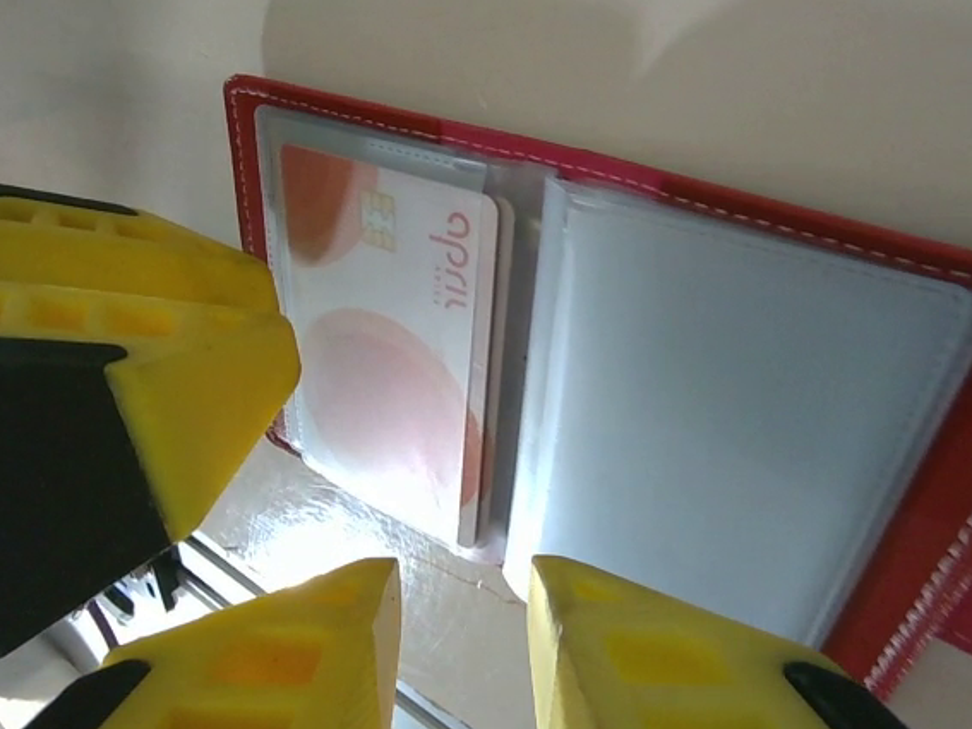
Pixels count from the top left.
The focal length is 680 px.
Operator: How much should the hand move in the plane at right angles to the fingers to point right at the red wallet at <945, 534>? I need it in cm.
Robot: 6.8 centimetres right and 0.6 centimetres up
